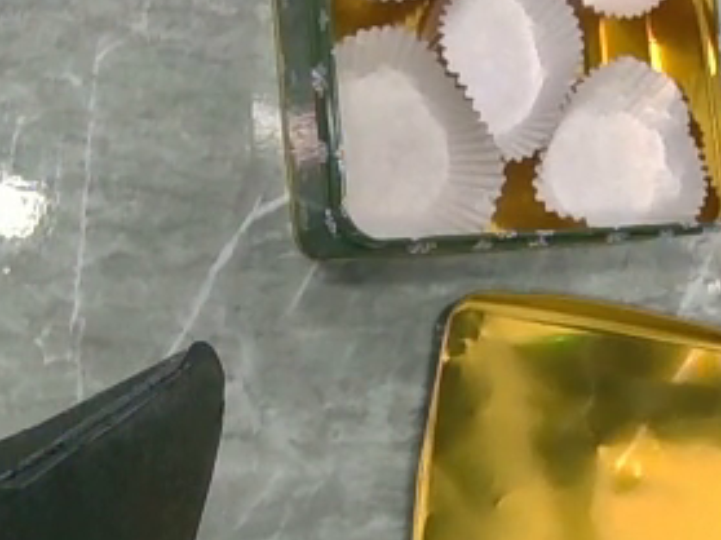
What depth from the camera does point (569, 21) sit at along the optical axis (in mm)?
398

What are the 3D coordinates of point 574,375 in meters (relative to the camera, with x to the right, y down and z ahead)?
(0.089, 0.044, 0.414)

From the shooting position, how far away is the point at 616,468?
1.370 ft

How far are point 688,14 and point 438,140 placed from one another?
0.127 meters

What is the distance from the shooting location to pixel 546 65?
0.392 meters

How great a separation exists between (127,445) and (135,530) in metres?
0.011

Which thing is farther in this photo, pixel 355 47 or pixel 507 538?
pixel 507 538

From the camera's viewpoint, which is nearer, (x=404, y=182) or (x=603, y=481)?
(x=404, y=182)

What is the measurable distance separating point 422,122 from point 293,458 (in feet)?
0.432

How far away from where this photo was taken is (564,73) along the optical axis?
1.292 ft

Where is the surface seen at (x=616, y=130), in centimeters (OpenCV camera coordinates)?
(10.6, -5.8, 40.8)

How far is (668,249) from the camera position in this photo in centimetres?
43.9

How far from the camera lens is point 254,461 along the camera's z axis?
368mm

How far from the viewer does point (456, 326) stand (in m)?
0.397

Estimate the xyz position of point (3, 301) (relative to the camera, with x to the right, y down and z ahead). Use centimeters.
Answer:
(-11.2, 1.0, 34.5)

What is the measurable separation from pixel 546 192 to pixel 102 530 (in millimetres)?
294

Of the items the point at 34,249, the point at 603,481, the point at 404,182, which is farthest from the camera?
the point at 603,481

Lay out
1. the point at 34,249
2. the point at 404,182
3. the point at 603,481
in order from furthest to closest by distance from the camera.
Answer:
the point at 603,481, the point at 404,182, the point at 34,249

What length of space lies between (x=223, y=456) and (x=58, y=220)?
0.097m

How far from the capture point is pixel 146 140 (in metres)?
0.365

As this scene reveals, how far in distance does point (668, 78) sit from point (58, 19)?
0.777 ft

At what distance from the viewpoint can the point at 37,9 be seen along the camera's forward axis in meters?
0.357
